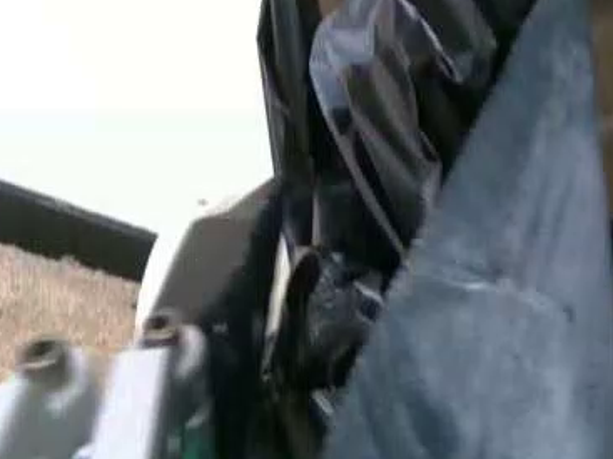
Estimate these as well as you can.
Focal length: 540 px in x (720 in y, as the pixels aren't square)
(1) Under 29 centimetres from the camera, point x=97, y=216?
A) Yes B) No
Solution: B
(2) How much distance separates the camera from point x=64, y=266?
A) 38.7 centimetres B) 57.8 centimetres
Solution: B
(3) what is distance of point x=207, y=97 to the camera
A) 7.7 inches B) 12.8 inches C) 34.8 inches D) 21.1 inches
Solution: D
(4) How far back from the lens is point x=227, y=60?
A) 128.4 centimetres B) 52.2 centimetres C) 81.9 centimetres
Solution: B
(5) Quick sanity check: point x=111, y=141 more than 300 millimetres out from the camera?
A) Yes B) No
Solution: A
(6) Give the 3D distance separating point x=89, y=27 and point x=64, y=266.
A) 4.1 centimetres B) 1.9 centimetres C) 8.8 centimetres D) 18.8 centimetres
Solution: D
